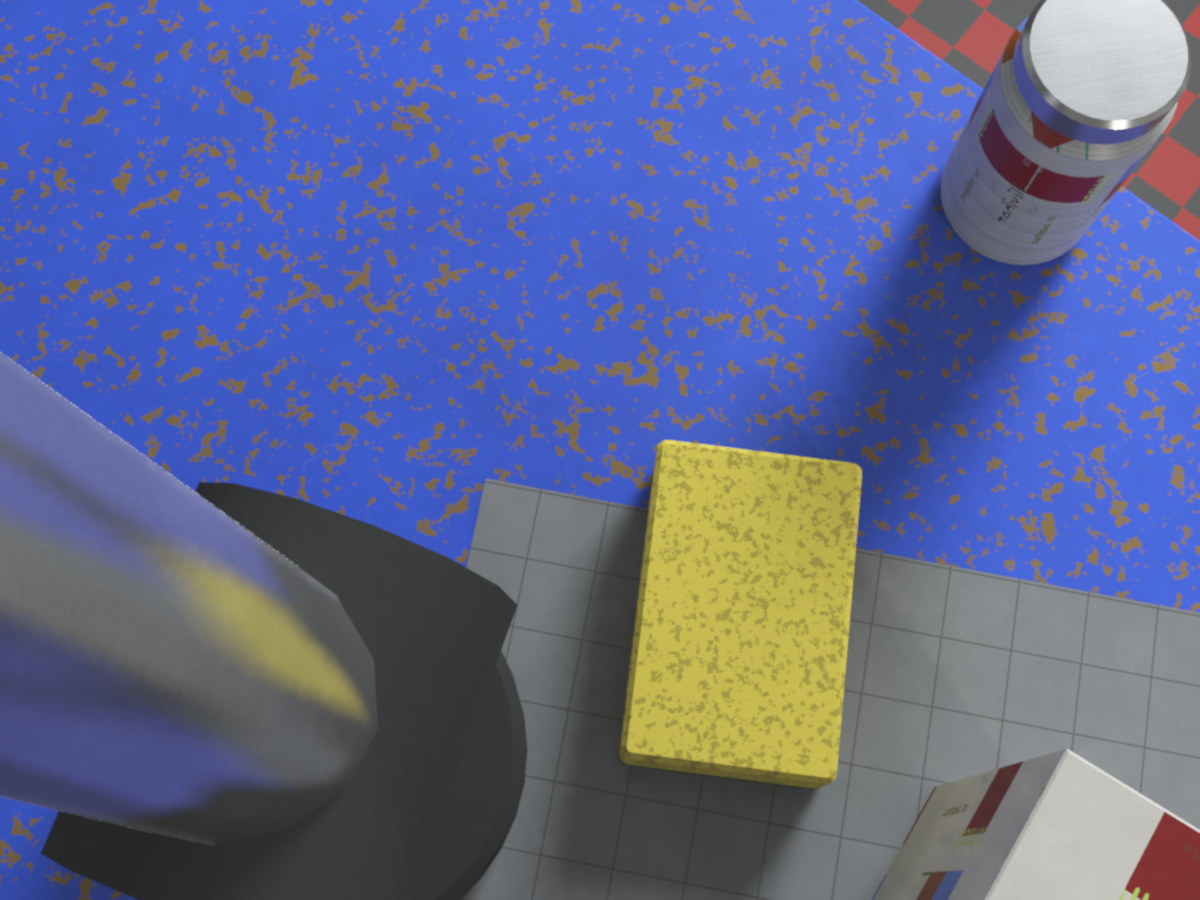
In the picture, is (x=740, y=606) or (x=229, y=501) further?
(x=740, y=606)

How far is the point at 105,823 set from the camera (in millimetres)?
422

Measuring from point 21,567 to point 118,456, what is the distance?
0.05 meters

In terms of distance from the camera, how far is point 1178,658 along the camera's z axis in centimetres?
58.7

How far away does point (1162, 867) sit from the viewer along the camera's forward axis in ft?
1.35

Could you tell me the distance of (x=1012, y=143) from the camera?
21.60 inches

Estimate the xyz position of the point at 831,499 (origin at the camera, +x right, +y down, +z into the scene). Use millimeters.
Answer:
(82, 18, 566)

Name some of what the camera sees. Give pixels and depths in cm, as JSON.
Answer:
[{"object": "jar", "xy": [1063, 124], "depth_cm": 52.3}]

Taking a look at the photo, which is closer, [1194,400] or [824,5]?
[1194,400]

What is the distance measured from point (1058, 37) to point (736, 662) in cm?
23.5

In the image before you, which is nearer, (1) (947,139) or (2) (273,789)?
(2) (273,789)

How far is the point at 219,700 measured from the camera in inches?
13.53

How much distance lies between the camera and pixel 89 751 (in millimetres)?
314

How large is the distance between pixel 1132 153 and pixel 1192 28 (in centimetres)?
129.5

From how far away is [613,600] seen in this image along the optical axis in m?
0.59

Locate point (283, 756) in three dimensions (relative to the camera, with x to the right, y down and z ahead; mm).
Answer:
(-76, 74, 383)

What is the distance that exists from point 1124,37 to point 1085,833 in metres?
0.27

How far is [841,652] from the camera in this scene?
55.1 centimetres
